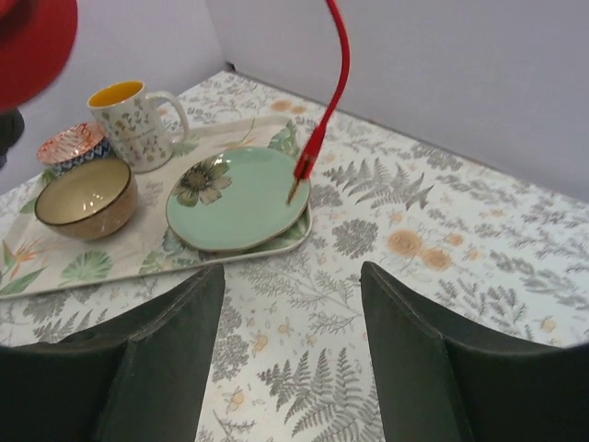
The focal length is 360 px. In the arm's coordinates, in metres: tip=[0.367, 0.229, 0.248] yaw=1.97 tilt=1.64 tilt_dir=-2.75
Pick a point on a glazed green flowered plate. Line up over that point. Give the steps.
Glazed green flowered plate: pixel (225, 206)
Spot straight below the gripper: (331, 429)
Error right in the picture ~ -0.127 m
Error up in the picture ~ 0.274 m
Picture right, in the arm's axes = (cos(yaw), sin(yaw)) = (cos(1.97), sin(1.97)) = (-0.389, 0.921)
Picture up, in the arm's axes = (-sin(yaw), cos(yaw)) = (-0.921, -0.389)
Move = error right * picture right + error up * picture up = -0.127 * (-0.389, 0.921) + 0.274 * (-0.921, -0.389) = (-0.203, -0.224) m
Goal = tip + move = (0.367, 0.229) + (-0.203, -0.224) = (0.164, 0.005) m
Distance to move = sqrt((-0.203)**2 + (-0.224)**2) = 0.302 m
Lined up before the move (within 0.02 m)? 0.302 >= 0.02, so no
